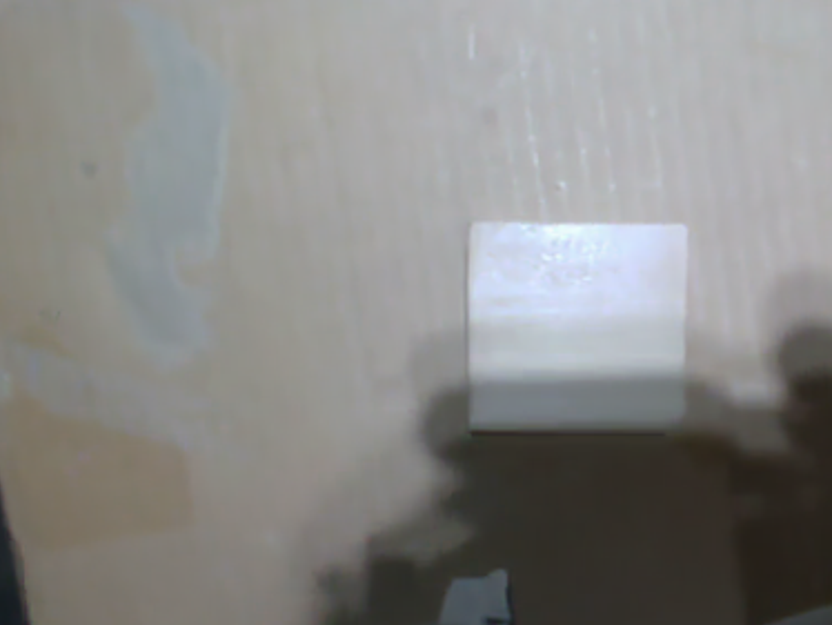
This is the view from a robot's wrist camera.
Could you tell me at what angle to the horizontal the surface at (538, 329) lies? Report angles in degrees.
1°
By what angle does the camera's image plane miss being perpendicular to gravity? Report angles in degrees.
6°
